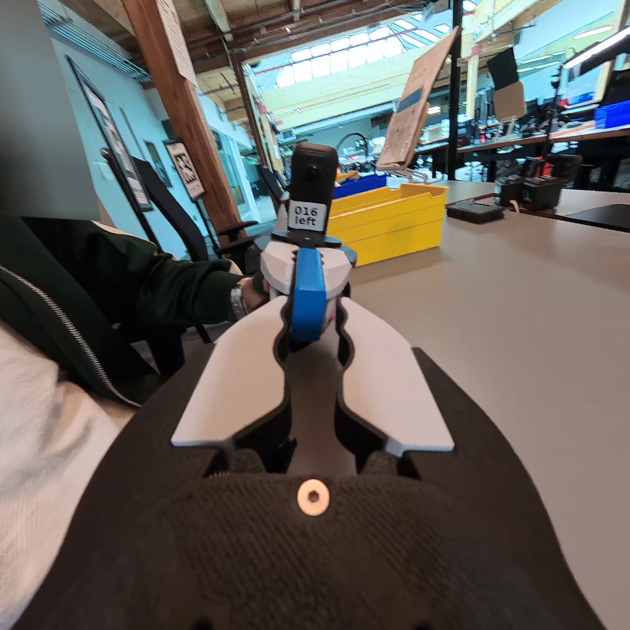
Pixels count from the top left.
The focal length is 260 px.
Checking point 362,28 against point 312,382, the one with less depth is point 312,382.
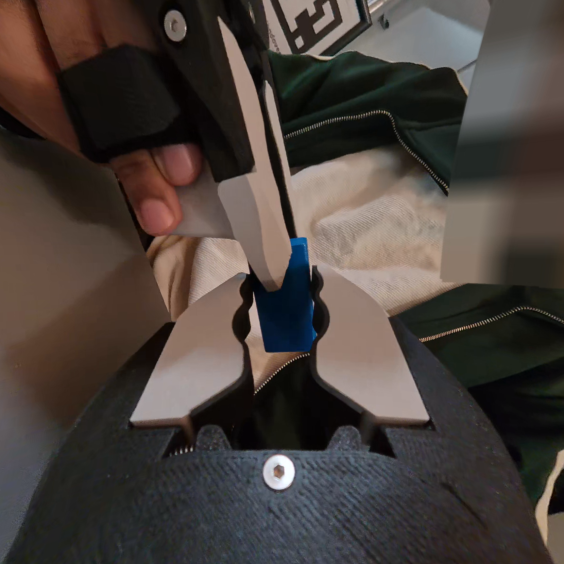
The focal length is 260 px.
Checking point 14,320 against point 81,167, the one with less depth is point 14,320.
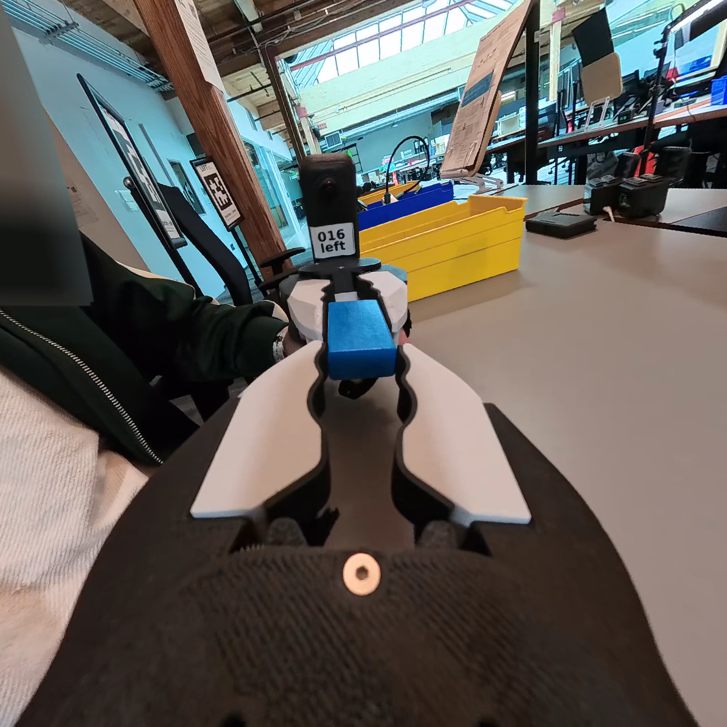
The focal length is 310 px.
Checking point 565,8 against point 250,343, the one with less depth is point 250,343.
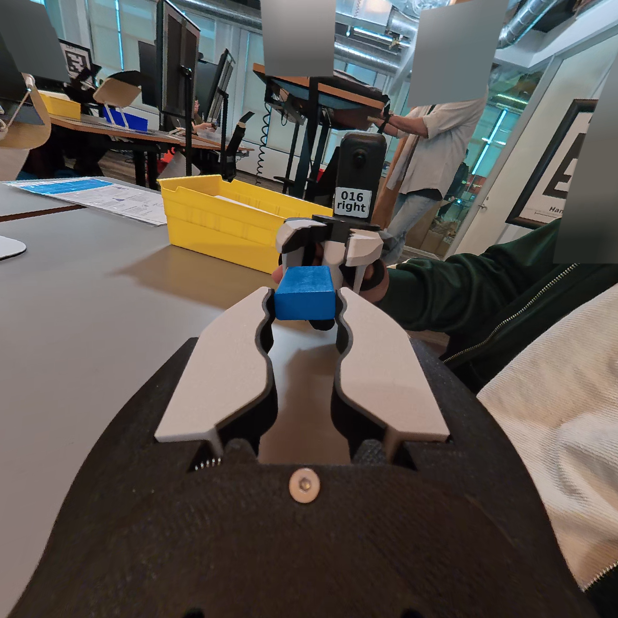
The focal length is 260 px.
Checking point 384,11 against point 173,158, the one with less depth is point 173,158.
